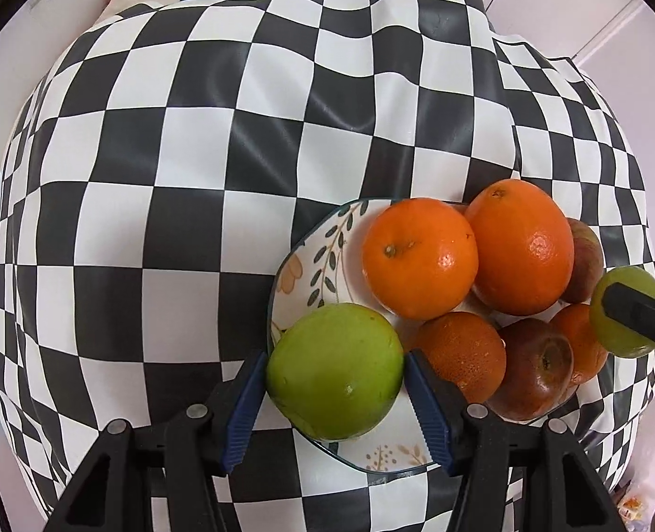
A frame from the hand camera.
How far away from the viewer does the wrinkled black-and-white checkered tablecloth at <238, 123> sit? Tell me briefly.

About 0.132 m.

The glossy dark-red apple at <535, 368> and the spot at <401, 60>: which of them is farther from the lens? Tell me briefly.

The spot at <401, 60>, I'd say.

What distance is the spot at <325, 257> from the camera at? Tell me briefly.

Around 0.156 m.

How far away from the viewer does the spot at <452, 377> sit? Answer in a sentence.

It's roughly 0.116 m from the lens.

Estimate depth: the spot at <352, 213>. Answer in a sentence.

Its depth is about 0.160 m.

